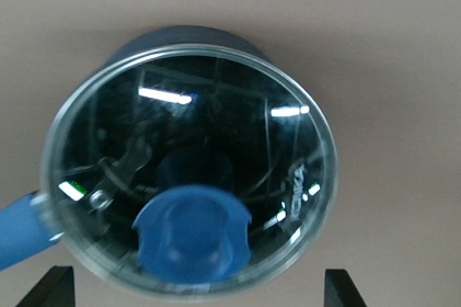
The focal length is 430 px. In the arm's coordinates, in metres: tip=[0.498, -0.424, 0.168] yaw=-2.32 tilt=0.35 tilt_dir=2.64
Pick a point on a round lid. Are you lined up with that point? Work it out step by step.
Round lid: at (204, 124)
Going straight down, the gripper lands at: (197, 201)
Error right in the image ≈ 0.007 m
Error up in the image ≈ 0.008 m
Image right, in the arm's axes = (cos(yaw), sin(yaw)) = (cos(-2.32), sin(-2.32)) = (-0.681, -0.732)
Image up, in the arm's axes = (-sin(yaw), cos(yaw)) = (0.732, -0.681)
Move = error right × image right + error up × image up = 0.007 × (-0.681, -0.732) + 0.008 × (0.732, -0.681) = (0.001, -0.011) m
Goal = tip + move = (0.498, -0.424) + (0.001, -0.011) = (0.499, -0.435) m
Distance to move = √(0.001² + (-0.011)²) = 0.011 m
Lined up (within 0.02 m)? 0.011 < 0.02, so yes
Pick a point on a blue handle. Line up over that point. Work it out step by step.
Blue handle: at (9, 237)
Going straight down, the gripper lands at: (197, 201)
Error right in the image ≈ -0.117 m
Error up in the image ≈ -0.049 m
Image right, in the arm's axes = (cos(yaw), sin(yaw)) = (cos(-2.32), sin(-2.32)) = (-0.681, -0.732)
Image up, in the arm's axes = (-sin(yaw), cos(yaw)) = (0.732, -0.681)
Move = error right × image right + error up × image up = -0.117 × (-0.681, -0.732) + (-0.049) × (0.732, -0.681) = (0.044, 0.119) m
Goal = tip + move = (0.498, -0.424) + (0.044, 0.119) = (0.542, -0.305) m
Distance to move = √(0.044² + 0.119²) = 0.127 m
Lined up before the move (within 0.02 m)? 0.127 ≥ 0.02, so no
